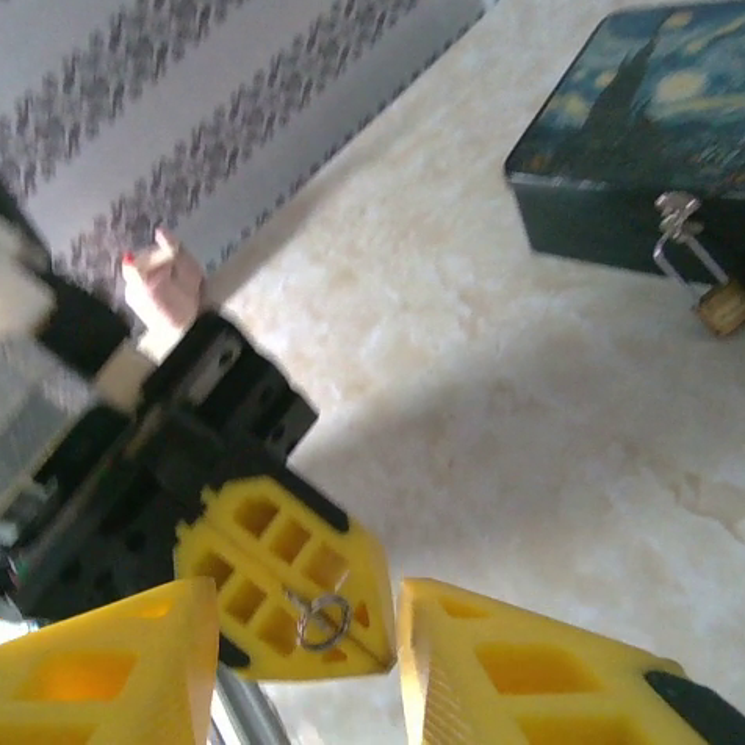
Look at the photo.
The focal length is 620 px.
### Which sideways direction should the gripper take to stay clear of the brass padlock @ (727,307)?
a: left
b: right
a

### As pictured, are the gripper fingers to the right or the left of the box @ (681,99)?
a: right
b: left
b

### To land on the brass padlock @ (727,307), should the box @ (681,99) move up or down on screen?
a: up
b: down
b

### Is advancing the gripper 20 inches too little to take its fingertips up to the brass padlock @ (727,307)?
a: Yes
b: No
b

